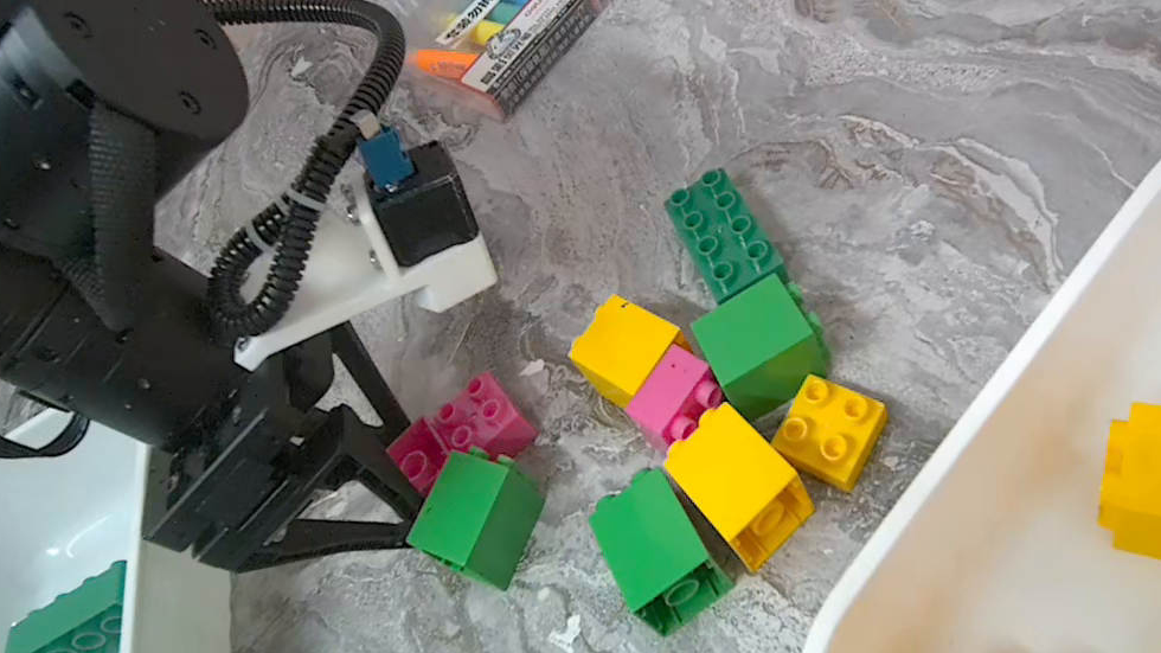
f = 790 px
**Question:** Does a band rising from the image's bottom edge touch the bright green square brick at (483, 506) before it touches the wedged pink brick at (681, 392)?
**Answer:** yes

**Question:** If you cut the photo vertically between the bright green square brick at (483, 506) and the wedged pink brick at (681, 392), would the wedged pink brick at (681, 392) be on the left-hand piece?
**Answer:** no

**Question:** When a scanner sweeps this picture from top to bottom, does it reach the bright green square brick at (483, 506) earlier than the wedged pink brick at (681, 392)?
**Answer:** no

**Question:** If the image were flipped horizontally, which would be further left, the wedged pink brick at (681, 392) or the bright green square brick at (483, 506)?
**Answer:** the wedged pink brick

